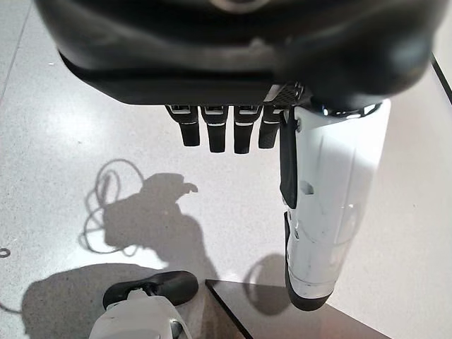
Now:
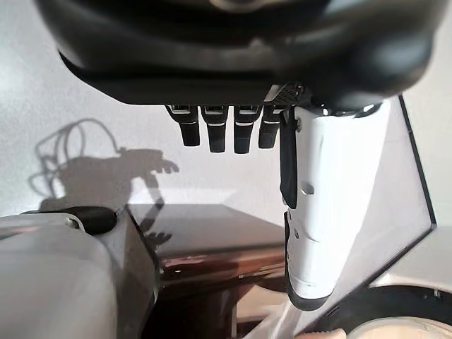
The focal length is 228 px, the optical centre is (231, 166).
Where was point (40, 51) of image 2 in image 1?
[153, 124]
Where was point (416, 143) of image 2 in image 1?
out of view
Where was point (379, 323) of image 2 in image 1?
out of view
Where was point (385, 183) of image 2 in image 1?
out of view
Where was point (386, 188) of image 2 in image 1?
out of view
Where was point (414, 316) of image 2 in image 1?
out of view
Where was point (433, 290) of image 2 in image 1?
out of view
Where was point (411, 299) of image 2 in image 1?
out of view
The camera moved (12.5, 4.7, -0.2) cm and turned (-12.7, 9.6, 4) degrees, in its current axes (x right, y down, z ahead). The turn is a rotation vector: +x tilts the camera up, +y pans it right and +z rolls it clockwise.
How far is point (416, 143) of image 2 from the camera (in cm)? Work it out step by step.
Match in image 1: out of view, so can't triangulate
Depth by eye ≈ 139.7 cm
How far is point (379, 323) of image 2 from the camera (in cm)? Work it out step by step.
Match in image 1: out of view, so can't triangulate
Depth by eye ≈ 43.6 cm
